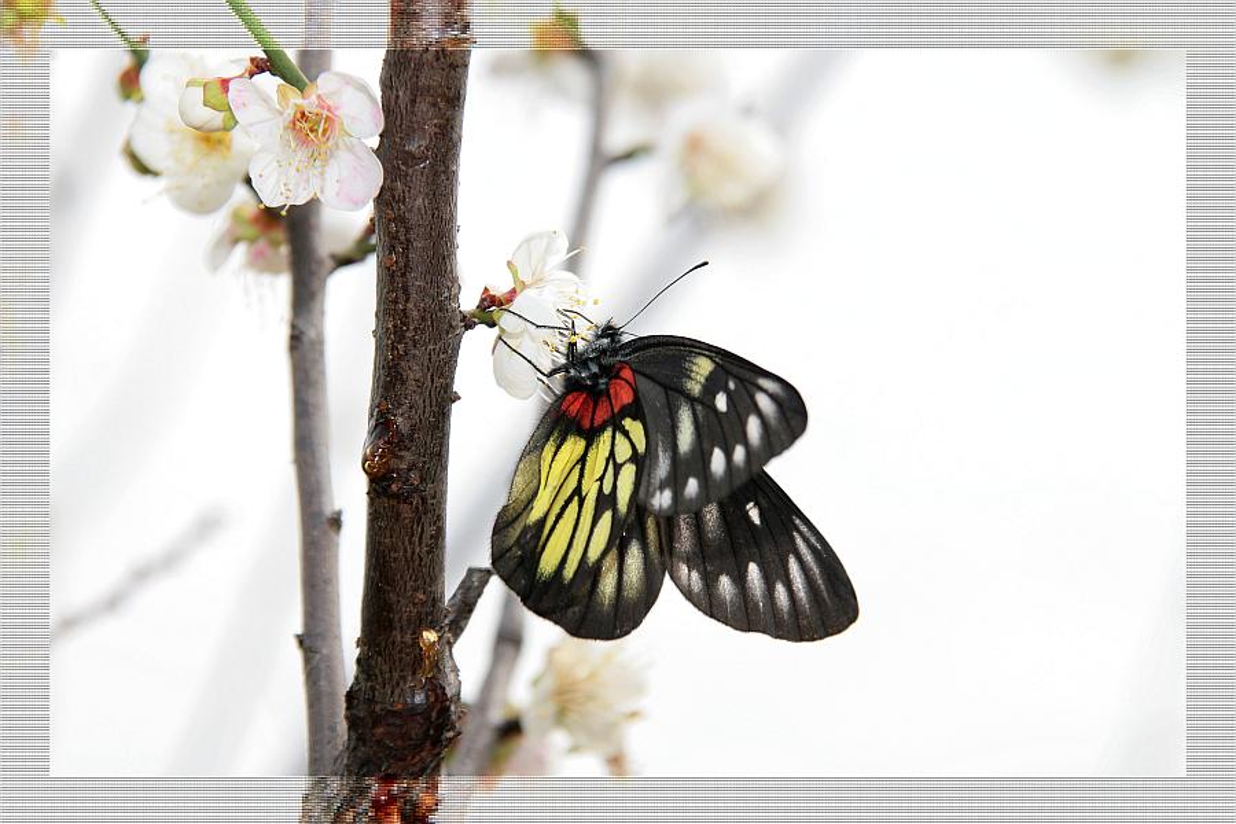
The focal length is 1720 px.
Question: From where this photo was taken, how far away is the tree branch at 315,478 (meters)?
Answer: Approximately 0.256 meters.

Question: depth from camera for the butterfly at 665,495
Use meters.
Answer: Close to 0.243 meters.

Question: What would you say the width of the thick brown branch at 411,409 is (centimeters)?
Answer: 1.0 centimeters wide.

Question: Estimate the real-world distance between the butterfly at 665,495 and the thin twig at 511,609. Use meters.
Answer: Close to 0.085 meters.

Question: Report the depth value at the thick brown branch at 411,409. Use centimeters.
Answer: That's 21.5 centimeters.

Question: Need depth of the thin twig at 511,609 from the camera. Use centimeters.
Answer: I'd say 32.0 centimeters.

